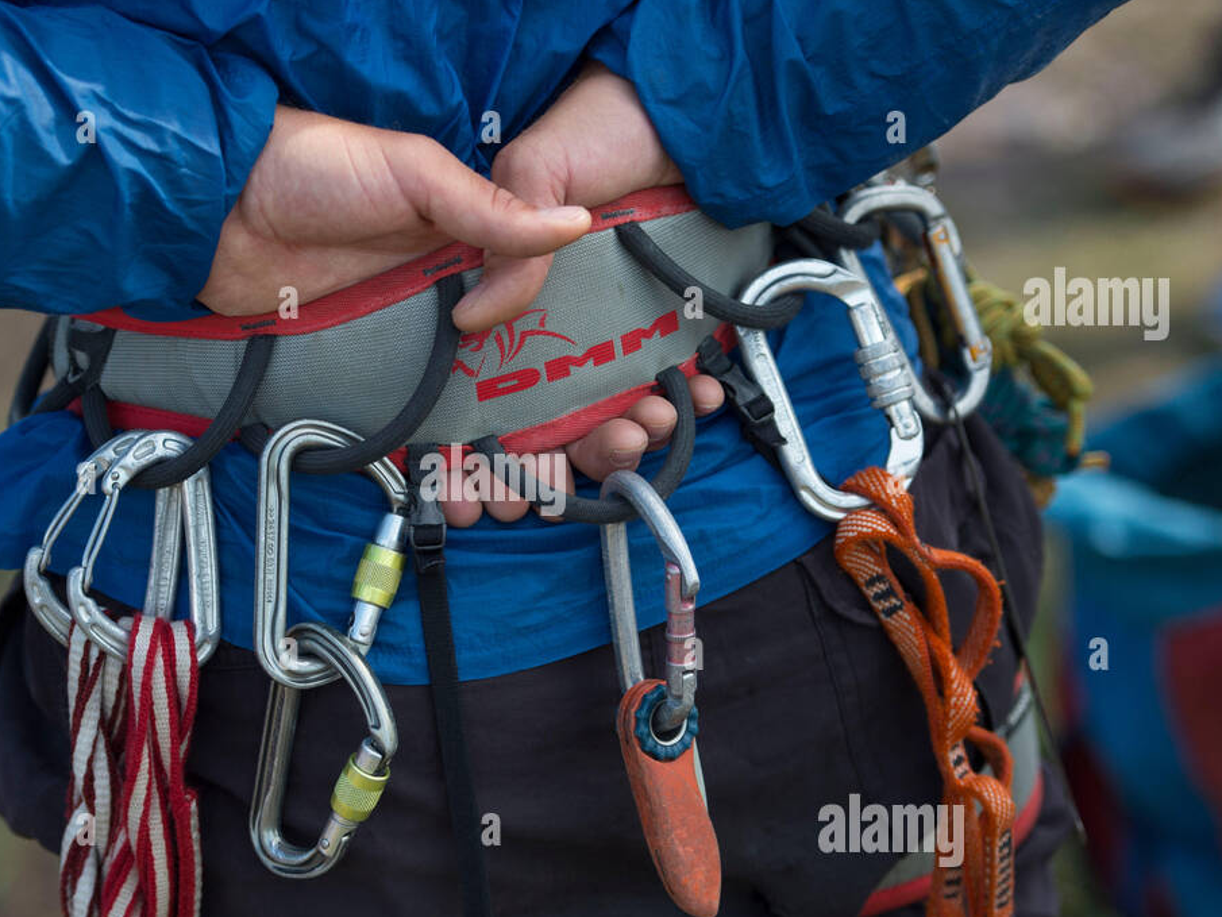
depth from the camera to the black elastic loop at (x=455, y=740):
85.4cm
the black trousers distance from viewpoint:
87.8cm
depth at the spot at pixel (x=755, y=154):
84.0cm
